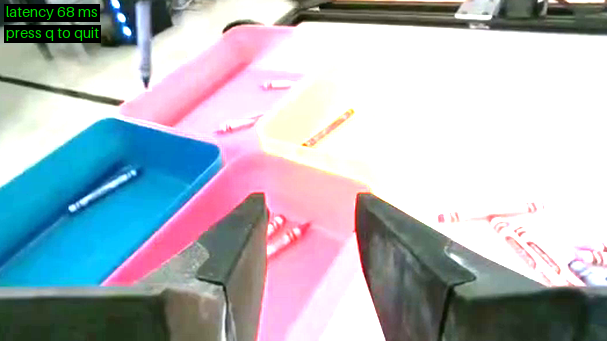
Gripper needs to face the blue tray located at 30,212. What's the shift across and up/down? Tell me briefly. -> That's 271 mm left and 145 mm down.
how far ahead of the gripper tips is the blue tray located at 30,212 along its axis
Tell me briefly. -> Close to 250 mm.
